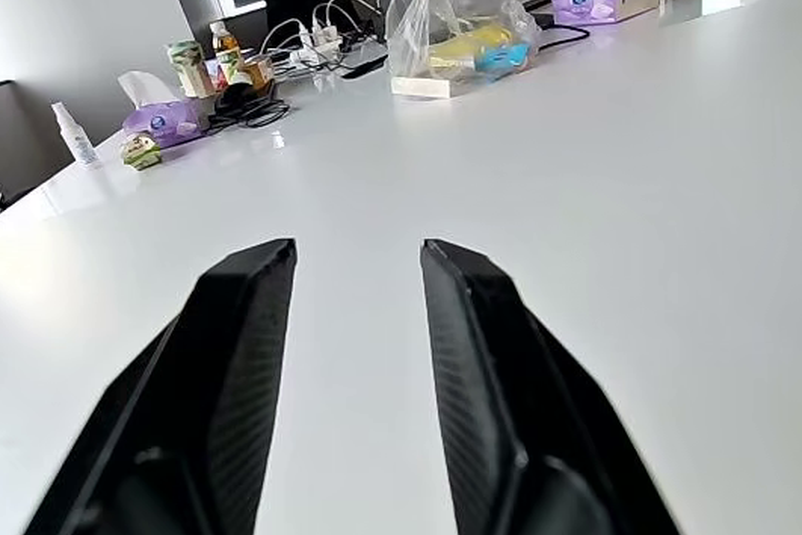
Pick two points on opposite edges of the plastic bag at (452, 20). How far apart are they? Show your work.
True size ≈ 20.3 cm
Opposite edges: (387, 16), (537, 27)
Size in pixels = sqrt((537 - 387)^2 + (27 - 16)^2) = 150 px
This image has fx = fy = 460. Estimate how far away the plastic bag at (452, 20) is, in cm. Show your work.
Distance = focal length * true size / size in pixels = 460 * 20.3 / 150 = 62.3 cm
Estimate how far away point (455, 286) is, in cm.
7.4
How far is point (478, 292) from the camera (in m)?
0.070
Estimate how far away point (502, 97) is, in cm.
49.7
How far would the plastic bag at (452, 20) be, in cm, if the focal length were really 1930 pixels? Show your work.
Distance = focal length * true size / size in pixels = 1930 * 20.3 / 150 = 261.2 cm
